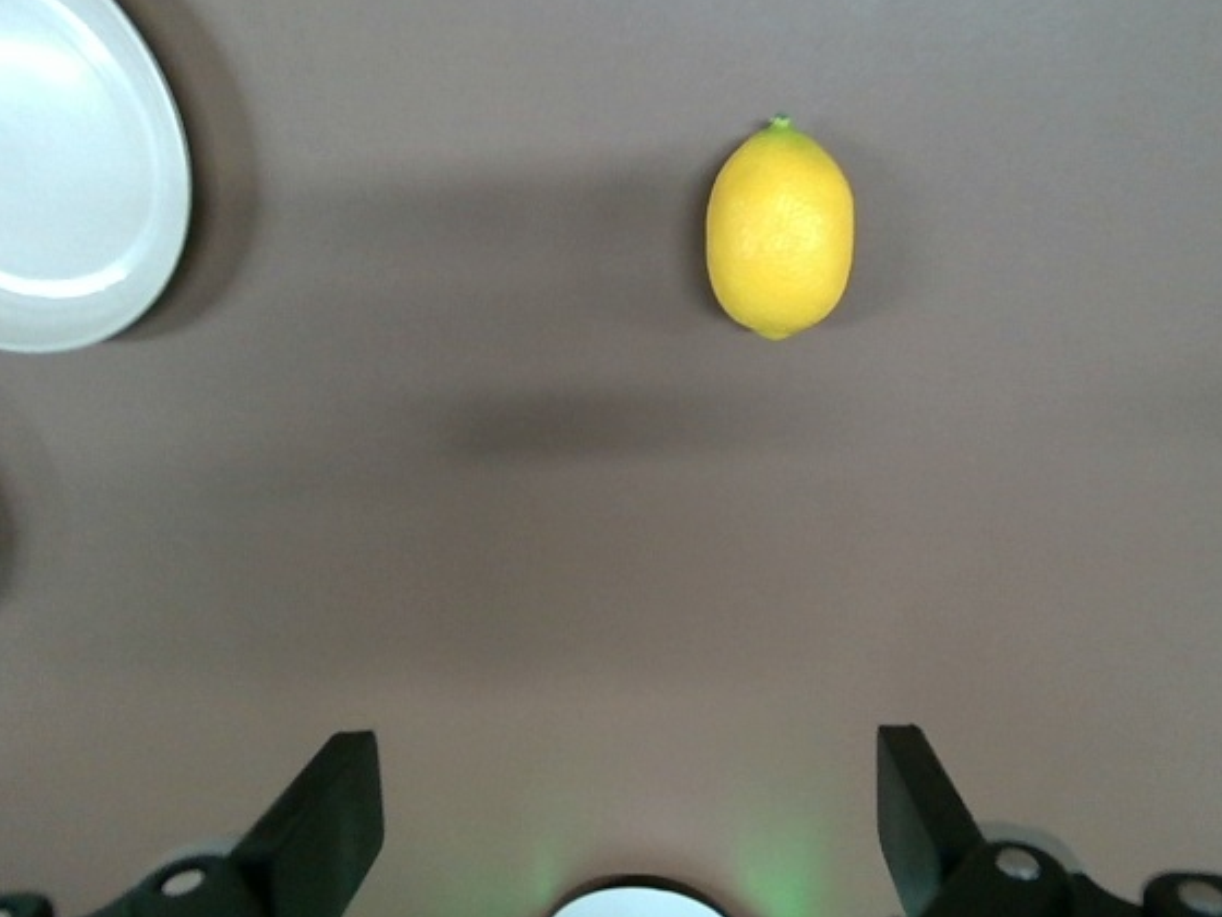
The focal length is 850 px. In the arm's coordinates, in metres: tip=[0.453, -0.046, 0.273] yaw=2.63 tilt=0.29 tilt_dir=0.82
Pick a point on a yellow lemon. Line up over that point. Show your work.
Yellow lemon: pixel (780, 232)
Going straight down, the gripper lands at: (697, 332)
Error right in the picture ≈ 0.037 m
Error up in the picture ≈ 0.060 m
Picture right, in the arm's axes = (cos(yaw), sin(yaw)) = (cos(2.63), sin(2.63)) = (-0.872, 0.490)
Picture up, in the arm's axes = (-sin(yaw), cos(yaw)) = (-0.490, -0.872)
Move = error right × picture right + error up × picture up = 0.037 × (-0.872, 0.490) + 0.060 × (-0.490, -0.872) = (-0.062, -0.034) m
New position = tip + move = (0.453, -0.046) + (-0.062, -0.034) = (0.391, -0.080) m
Distance to move = √((-0.062)² + (-0.034)²) = 0.071 m
Lined up already (within 0.02 m)? 0.071 ≥ 0.02, so no
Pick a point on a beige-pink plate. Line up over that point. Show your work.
Beige-pink plate: pixel (70, 147)
Going straight down, the gripper lands at: (697, 332)
Error right in the picture ≈ -0.293 m
Error up in the picture ≈ 0.090 m
Picture right, in the arm's axes = (cos(yaw), sin(yaw)) = (cos(2.63), sin(2.63)) = (-0.872, 0.490)
Picture up, in the arm's axes = (-sin(yaw), cos(yaw)) = (-0.490, -0.872)
Move = error right × picture right + error up × picture up = -0.293 × (-0.872, 0.490) + 0.090 × (-0.490, -0.872) = (0.211, -0.222) m
New position = tip + move = (0.453, -0.046) + (0.211, -0.222) = (0.664, -0.268) m
Distance to move = √(0.211² + (-0.222)²) = 0.306 m
Lined up already (within 0.02 m)? 0.306 ≥ 0.02, so no
